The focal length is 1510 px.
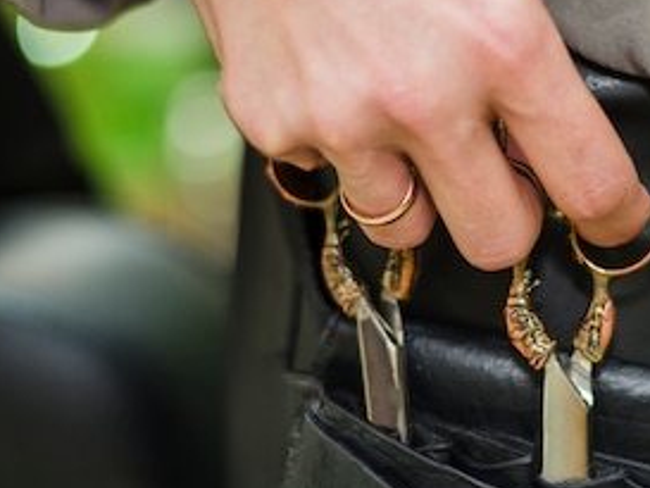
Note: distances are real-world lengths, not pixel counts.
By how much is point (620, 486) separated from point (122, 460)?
1.74 feet

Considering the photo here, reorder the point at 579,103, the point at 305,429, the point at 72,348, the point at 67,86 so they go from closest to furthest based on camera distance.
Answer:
the point at 579,103
the point at 305,429
the point at 72,348
the point at 67,86

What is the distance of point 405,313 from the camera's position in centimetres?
60

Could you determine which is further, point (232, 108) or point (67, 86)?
point (67, 86)

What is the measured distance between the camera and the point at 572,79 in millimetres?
497

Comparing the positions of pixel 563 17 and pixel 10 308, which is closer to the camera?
pixel 563 17

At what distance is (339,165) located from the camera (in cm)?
51

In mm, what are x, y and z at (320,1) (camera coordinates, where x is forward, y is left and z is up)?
(493, 1, 79)

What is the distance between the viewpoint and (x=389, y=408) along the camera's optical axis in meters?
0.58

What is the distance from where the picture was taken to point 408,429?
0.58m

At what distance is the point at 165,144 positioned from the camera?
2.08 m

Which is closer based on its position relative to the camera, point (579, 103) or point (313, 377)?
point (579, 103)

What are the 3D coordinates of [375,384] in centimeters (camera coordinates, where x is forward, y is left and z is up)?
(58, -2, -5)

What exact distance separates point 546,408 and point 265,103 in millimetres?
151

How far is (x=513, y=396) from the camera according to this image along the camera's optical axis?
0.56 m

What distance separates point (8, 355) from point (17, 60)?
37cm

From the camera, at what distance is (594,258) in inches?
21.7

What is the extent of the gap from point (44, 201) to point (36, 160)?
0.04 metres

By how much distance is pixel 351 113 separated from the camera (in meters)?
0.49

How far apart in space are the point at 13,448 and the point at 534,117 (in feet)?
2.02

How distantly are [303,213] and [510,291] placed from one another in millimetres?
102

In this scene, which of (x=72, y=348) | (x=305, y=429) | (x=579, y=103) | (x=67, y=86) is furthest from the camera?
(x=67, y=86)

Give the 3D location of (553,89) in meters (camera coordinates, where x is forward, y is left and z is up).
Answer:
(0.49, -0.08, 0.05)
